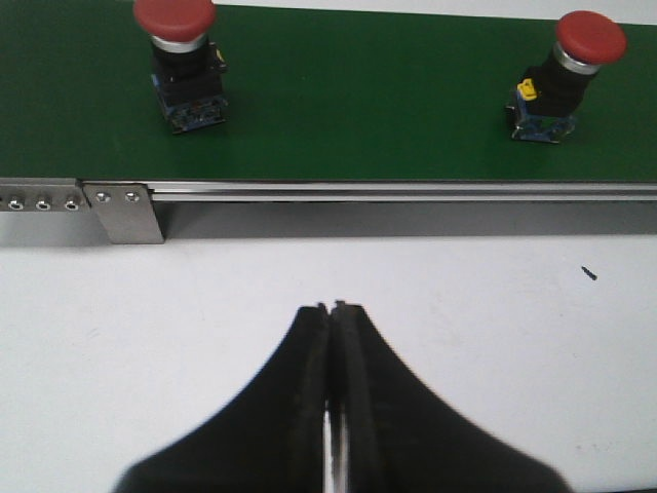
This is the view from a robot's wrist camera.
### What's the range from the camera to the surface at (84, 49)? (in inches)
It's about 12.7 in away.

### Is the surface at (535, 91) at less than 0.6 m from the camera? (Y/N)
Y

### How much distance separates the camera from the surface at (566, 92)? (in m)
I'd estimate 0.291 m.

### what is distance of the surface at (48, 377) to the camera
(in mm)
The depth is 289 mm.

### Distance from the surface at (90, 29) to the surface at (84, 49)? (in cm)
roughly 1.9 cm

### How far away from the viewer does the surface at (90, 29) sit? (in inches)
Roughly 13.1 in from the viewpoint.

